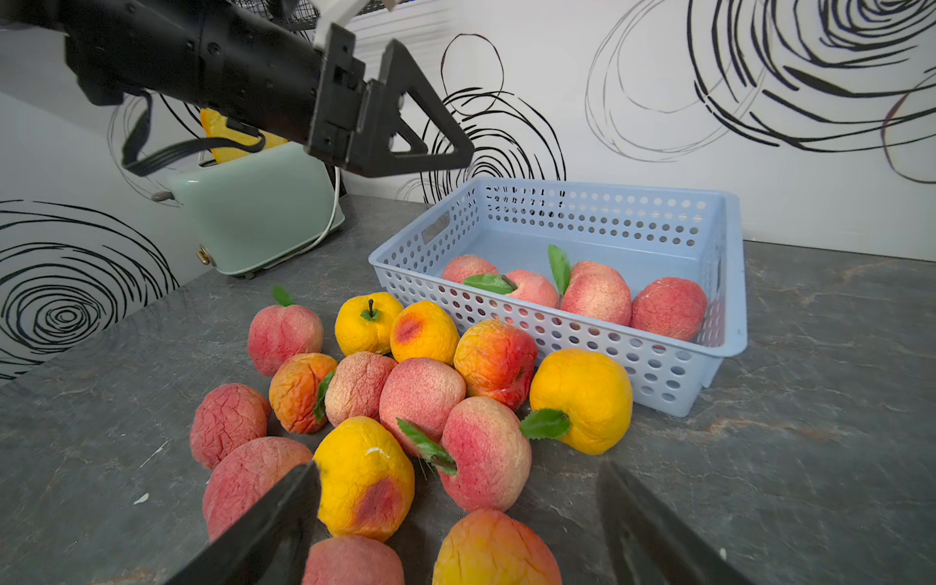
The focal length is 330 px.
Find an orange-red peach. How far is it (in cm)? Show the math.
Pixel: (493, 550)
Opposite edges: (441, 547), (547, 547)
Apparent size = 547 - 441 = 106 px
Real size ~ 5.6 cm
Depth = focal length * real size / apparent size = 330 * 5.6 / 106 = 17.4 cm
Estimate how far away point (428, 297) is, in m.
0.350
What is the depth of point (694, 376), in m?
0.231
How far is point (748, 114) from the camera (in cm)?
41.0
